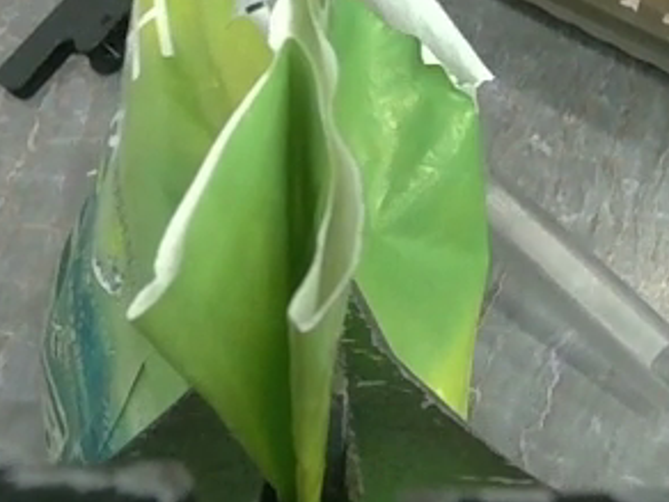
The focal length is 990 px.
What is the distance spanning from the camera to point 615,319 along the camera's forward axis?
0.385 meters

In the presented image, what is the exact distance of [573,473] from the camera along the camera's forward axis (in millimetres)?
381

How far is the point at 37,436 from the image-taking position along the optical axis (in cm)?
40.8

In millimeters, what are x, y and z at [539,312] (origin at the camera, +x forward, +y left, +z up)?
(396, -81, -24)

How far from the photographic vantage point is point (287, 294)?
9.9 centimetres

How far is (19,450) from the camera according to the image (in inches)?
16.07

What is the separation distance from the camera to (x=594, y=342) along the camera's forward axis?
1.277ft

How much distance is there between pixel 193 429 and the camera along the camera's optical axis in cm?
8.9

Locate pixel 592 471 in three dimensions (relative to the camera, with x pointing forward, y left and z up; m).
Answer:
(0.381, -0.097, -0.082)

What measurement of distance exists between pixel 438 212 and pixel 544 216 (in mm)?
233

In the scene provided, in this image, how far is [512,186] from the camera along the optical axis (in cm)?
40.6

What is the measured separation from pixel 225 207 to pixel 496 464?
0.034 m

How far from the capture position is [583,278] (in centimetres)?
39.1

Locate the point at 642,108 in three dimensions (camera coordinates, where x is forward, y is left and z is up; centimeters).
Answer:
(41.0, -12.8, 6.0)
